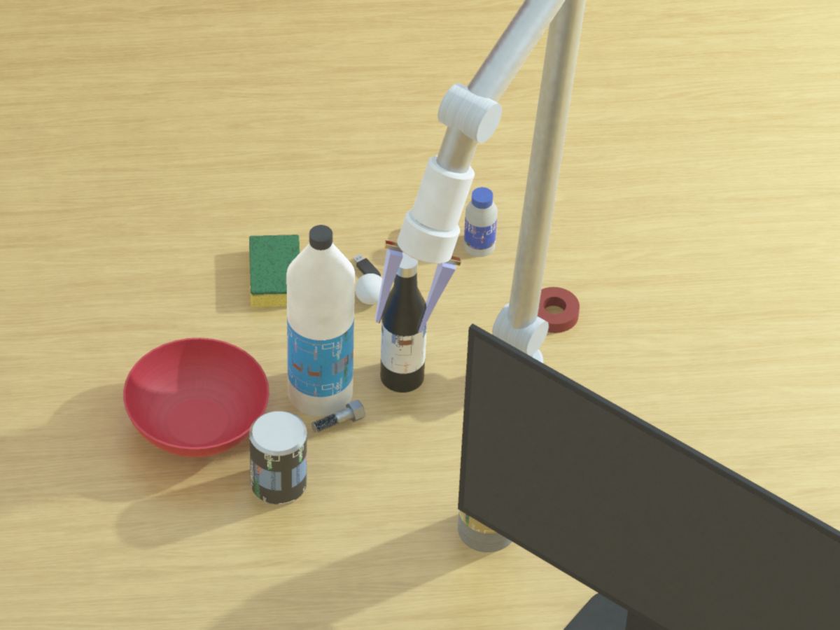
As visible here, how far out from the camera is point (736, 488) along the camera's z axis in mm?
3335

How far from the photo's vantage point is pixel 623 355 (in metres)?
4.06

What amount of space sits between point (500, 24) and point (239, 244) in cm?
60.0

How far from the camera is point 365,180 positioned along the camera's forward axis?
4270mm

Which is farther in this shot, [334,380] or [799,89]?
[799,89]

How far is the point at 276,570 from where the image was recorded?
12.473 feet

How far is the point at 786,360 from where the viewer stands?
13.335ft

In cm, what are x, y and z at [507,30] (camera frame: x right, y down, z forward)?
(10.3, -33.5, 349.2)

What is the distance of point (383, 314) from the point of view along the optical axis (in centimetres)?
391.5

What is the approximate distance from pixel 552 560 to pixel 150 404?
0.63 metres

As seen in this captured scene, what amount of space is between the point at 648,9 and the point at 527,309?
31.36 inches

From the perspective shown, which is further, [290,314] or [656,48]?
[656,48]

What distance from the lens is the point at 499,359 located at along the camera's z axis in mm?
3465

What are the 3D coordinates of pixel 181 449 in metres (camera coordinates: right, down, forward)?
(-0.309, 0.174, 3.851)

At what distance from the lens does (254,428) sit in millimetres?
3815

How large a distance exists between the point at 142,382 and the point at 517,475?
2.032 ft
